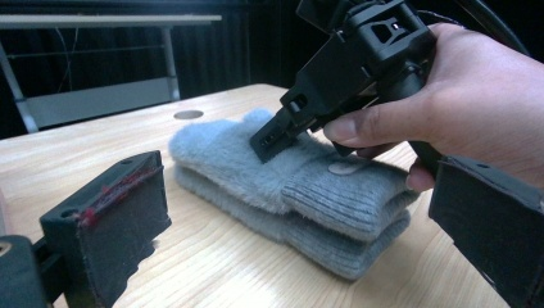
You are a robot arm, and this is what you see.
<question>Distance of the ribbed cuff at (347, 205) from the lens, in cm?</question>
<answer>15.8 centimetres.</answer>
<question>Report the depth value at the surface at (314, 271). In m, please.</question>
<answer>0.188 metres.</answer>
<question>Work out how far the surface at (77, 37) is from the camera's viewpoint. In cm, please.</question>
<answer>156.5 centimetres.</answer>
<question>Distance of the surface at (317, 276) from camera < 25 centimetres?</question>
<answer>Yes.</answer>
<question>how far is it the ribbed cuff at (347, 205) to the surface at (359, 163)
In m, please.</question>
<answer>0.039 metres.</answer>
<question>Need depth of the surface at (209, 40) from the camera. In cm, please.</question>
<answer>216.0 centimetres.</answer>
